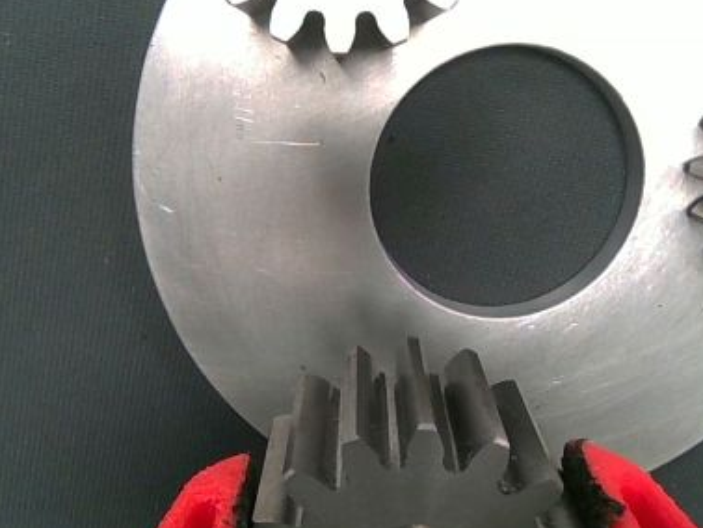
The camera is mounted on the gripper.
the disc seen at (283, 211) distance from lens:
13.5 centimeters
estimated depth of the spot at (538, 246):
14.3 centimeters
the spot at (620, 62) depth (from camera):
13.0 centimeters
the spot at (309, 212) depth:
13.5 centimeters
